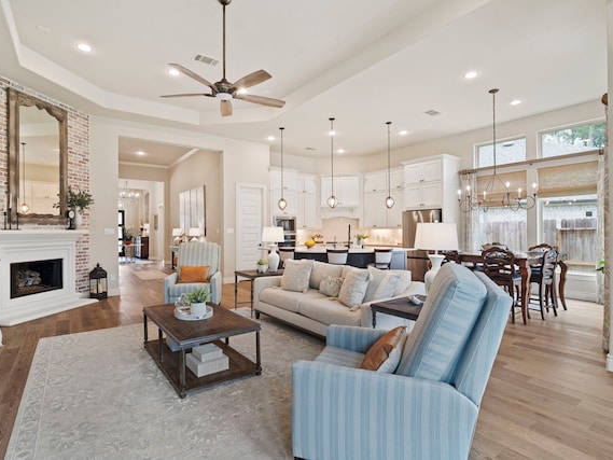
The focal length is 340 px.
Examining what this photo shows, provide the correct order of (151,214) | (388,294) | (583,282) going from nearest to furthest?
(388,294) < (583,282) < (151,214)

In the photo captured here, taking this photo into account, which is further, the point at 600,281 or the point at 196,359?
the point at 600,281

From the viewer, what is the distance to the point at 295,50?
4.42 metres

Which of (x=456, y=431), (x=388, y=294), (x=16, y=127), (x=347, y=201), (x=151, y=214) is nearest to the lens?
(x=456, y=431)

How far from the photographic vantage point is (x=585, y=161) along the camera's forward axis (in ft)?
19.0

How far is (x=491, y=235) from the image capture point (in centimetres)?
712

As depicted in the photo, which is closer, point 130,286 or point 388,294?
point 388,294

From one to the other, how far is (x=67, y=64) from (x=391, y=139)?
638 cm

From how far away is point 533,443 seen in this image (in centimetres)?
200

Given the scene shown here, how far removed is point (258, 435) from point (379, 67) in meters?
4.25

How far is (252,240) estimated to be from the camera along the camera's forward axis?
8134mm

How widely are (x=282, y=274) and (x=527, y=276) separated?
335cm

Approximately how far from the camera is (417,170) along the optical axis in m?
7.91

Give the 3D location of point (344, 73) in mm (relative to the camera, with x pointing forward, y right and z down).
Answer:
(4764, 526, -2186)

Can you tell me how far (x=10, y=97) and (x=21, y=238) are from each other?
200cm

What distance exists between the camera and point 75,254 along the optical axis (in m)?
5.83

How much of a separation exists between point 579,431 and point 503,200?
16.0ft

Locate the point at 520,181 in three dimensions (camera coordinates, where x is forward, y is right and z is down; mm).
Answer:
(6602, 4130, -935)

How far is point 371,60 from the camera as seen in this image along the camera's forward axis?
4338 millimetres

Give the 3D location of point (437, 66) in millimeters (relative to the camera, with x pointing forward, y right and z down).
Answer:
(4391, 1688, -2106)

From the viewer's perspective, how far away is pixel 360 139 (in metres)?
8.13

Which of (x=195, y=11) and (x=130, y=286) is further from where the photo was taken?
(x=130, y=286)

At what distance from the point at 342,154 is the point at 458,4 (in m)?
6.41
